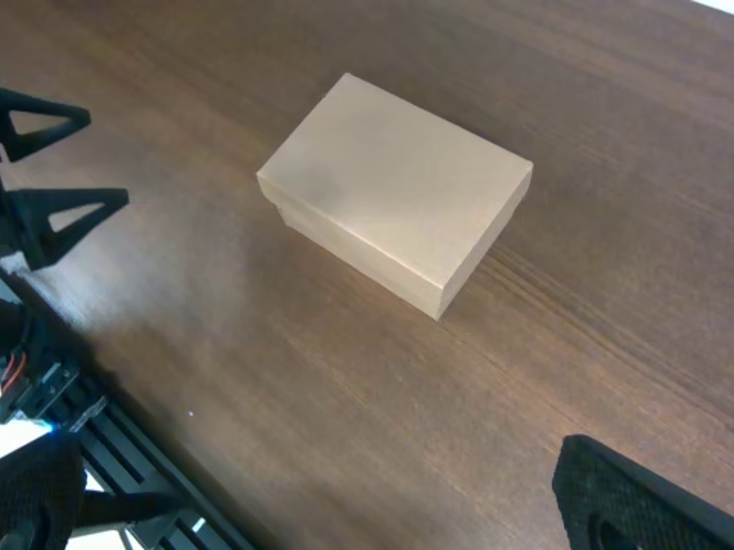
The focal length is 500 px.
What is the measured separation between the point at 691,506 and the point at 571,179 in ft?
1.660

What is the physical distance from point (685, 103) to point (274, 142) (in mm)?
447

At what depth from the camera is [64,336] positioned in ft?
1.668

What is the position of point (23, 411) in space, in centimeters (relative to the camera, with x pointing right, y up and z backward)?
(-33.1, -13.3, -44.8)

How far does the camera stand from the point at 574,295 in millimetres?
484

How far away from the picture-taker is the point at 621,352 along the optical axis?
462 millimetres

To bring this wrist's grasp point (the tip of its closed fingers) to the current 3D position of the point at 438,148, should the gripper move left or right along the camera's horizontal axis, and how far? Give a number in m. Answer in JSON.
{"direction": "right", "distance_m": 0.070}

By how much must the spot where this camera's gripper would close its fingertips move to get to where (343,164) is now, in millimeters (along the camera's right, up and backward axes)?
(-13, 132, -343)

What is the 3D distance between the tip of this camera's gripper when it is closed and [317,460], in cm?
37.7

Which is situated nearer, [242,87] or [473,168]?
[473,168]

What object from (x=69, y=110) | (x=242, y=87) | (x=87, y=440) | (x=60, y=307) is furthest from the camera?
(x=242, y=87)

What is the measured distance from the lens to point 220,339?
0.494m

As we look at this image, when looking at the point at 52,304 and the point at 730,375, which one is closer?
the point at 730,375

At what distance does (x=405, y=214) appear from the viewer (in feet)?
1.356

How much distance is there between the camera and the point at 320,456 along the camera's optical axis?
447mm

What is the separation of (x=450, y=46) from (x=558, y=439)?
45.6cm

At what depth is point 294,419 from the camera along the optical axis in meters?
0.460

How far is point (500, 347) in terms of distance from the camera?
47.1cm

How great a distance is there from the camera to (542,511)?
0.419 m

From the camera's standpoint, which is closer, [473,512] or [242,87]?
[473,512]

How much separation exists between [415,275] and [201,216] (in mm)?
278

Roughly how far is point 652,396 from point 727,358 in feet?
0.241

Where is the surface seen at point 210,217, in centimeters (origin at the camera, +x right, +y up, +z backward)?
(-17.8, 6.5, -54.8)

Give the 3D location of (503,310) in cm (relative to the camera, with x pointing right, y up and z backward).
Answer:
(12.8, -3.4, -48.4)

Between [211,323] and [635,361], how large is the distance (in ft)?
1.308

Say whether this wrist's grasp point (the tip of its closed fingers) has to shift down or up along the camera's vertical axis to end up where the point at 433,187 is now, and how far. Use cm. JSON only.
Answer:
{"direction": "up", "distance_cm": 10.8}

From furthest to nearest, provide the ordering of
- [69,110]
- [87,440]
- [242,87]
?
[242,87] → [87,440] → [69,110]
